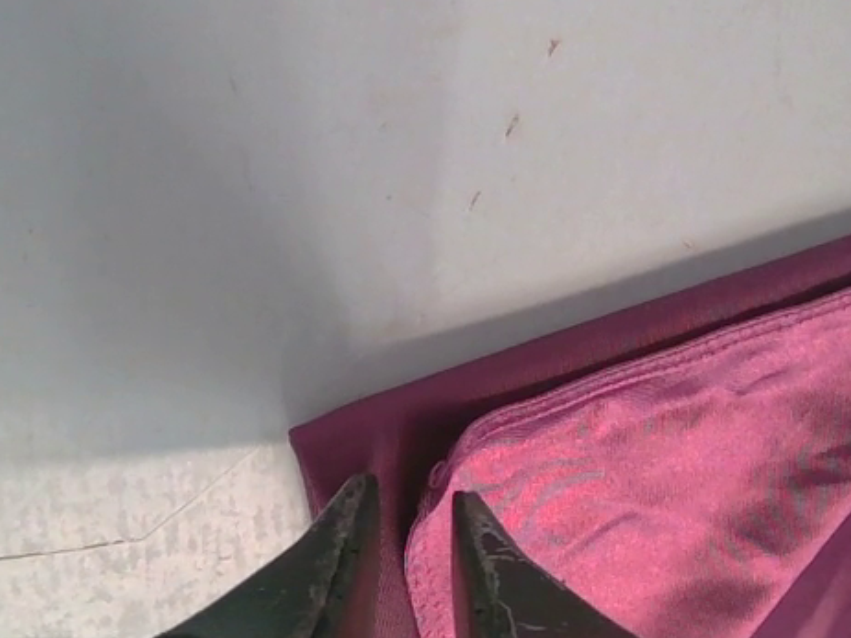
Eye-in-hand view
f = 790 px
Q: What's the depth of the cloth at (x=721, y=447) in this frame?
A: 205 millimetres
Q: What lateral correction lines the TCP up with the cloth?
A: 80 millimetres right
